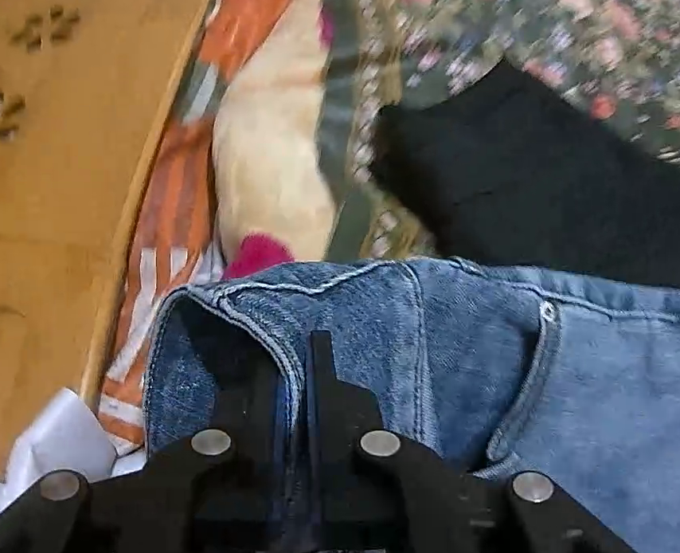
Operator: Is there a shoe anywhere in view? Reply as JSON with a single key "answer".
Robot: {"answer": "no"}
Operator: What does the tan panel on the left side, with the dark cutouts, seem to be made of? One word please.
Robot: Wood
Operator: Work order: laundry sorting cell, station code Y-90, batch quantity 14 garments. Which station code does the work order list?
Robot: Station code Y-90
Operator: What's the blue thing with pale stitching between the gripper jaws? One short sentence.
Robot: It's a pair of denim jeans.
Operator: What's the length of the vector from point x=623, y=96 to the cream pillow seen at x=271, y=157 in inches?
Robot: About 14.3 in
